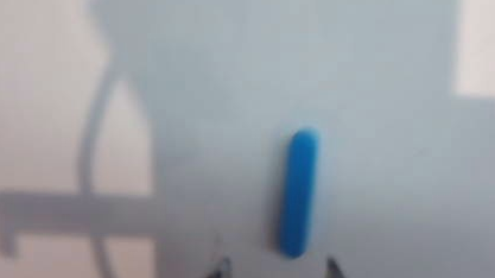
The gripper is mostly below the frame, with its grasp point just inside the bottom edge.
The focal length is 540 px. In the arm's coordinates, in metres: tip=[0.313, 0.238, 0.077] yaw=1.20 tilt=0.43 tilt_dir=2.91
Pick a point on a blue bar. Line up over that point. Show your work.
Blue bar: pixel (303, 147)
Where the gripper would land: (300, 192)
Gap right in the image ≈ 0.000 m
Gap up in the image ≈ 0.012 m
Image right, in the arm's axes = (cos(yaw), sin(yaw)) = (cos(1.20), sin(1.20)) = (0.362, 0.932)
Image up, in the arm's axes = (-sin(yaw), cos(yaw)) = (-0.932, 0.362)
Move = gap right × image right + gap up × image up = 0.000 × (0.362, 0.932) + 0.012 × (-0.932, 0.362) = (-0.011, 0.004) m
Goal = tip + move = (0.313, 0.238) + (-0.011, 0.004) = (0.302, 0.242) m
Distance to move = √((-0.011)² + 0.004²) = 0.012 m
Already lined up (within 0.02 m)? 0.012 < 0.02, so yes
